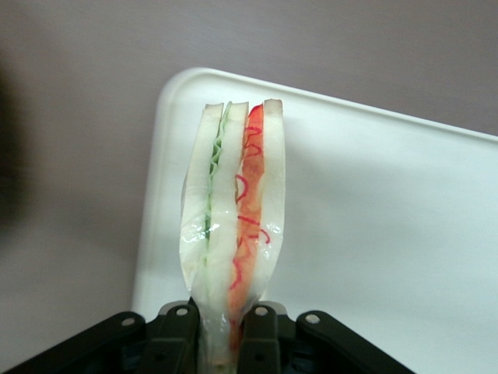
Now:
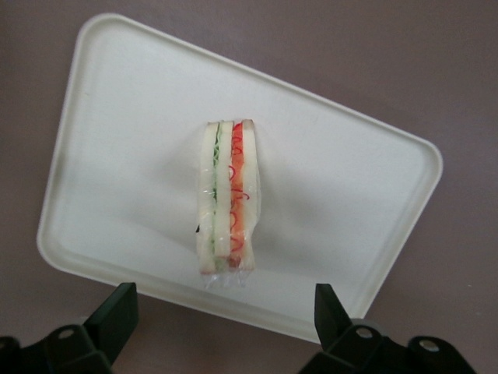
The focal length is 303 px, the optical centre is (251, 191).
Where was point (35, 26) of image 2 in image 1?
[118, 97]
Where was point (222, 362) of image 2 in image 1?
out of view
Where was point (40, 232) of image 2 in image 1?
hidden
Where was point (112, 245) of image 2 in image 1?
hidden
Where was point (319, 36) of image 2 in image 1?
[466, 52]
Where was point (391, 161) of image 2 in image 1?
out of view
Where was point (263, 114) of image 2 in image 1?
[392, 161]
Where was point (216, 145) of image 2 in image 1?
moved
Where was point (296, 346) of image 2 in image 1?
out of view
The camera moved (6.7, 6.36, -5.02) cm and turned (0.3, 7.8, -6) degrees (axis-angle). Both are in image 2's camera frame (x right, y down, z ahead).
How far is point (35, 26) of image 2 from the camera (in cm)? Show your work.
Same point in image 1: (118, 97)
Lens distortion: small
Without the rotation = (118, 97) rotated by (-0.3, -7.8, 6) degrees = (77, 76)
Parallax in y = 76 − 26 = 50 px
Pixels from centre = 76 − 191 = -115 px
Depth = (focal length × move down − pixels from centre × move ahead) / parallax = (303 × 6.36 − (-115) × (-5.02)) / 50 = (1927.08 − 577.3) / 50 = 1349.78 / 50 = 27.0 cm
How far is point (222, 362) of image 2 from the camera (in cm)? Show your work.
Same point in image 1: out of view, so can't triangulate
Estimated depth ≈ 37.8 cm
